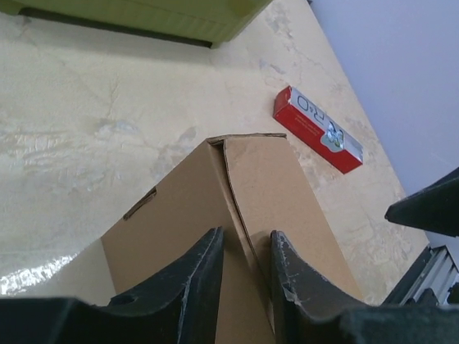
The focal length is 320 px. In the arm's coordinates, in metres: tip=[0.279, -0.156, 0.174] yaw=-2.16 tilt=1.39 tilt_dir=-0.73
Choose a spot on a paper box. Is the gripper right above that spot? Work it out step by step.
Paper box: pixel (243, 184)
Going straight down, the gripper lands at: (245, 236)
Error right in the picture ≈ -0.007 m
Error up in the picture ≈ 0.022 m
Picture right, in the arm's axes = (cos(yaw), sin(yaw)) = (cos(-2.16), sin(-2.16)) = (-0.556, -0.831)
Picture up, in the arm's axes = (-sin(yaw), cos(yaw)) = (0.831, -0.556)
Move = error right * picture right + error up * picture up = -0.007 * (-0.556, -0.831) + 0.022 * (0.831, -0.556) = (0.022, -0.006) m
Target = tip + move = (0.279, -0.156) + (0.022, -0.006) = (0.301, -0.162) m
Length of the move = sqrt(0.022^2 + (-0.006)^2) = 0.023 m
Lined up (within 0.02 m)? 0.023 >= 0.02, so no
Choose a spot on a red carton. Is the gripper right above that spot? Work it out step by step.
Red carton: pixel (297, 113)
Going straight down, the gripper lands at: (245, 236)
Error right in the picture ≈ 0.202 m
Error up in the picture ≈ 0.286 m
Picture right, in the arm's axes = (cos(yaw), sin(yaw)) = (cos(-2.16), sin(-2.16)) = (-0.556, -0.831)
Picture up, in the arm's axes = (-sin(yaw), cos(yaw)) = (0.831, -0.556)
Move = error right * picture right + error up * picture up = 0.202 * (-0.556, -0.831) + 0.286 * (0.831, -0.556) = (0.125, -0.327) m
Target = tip + move = (0.279, -0.156) + (0.125, -0.327) = (0.404, -0.483) m
Length of the move = sqrt(0.125^2 + (-0.327)^2) = 0.350 m
Lined up (within 0.02 m)? 0.350 >= 0.02, so no
